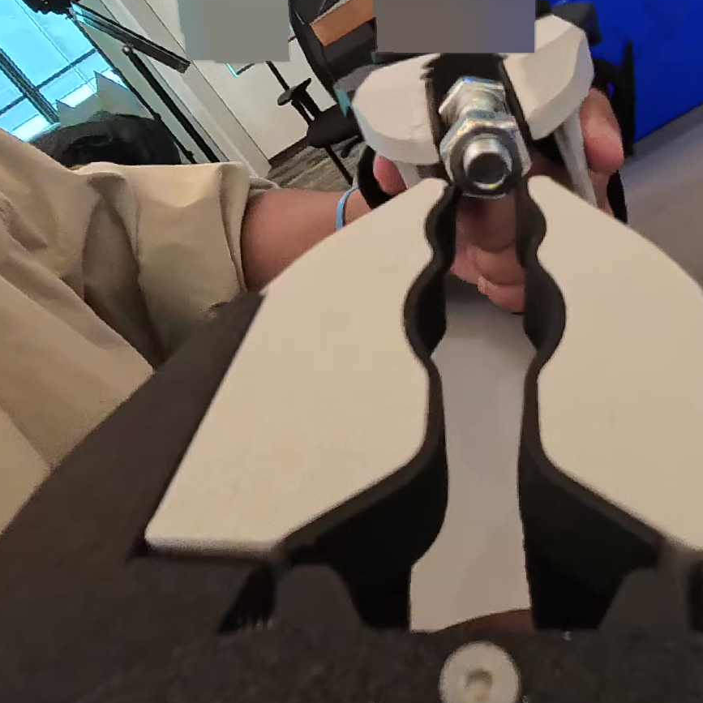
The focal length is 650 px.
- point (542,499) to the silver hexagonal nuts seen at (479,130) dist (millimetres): 79
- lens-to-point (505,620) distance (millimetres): 206
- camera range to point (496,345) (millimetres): 309
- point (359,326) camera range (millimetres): 91
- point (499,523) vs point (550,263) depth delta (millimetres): 138
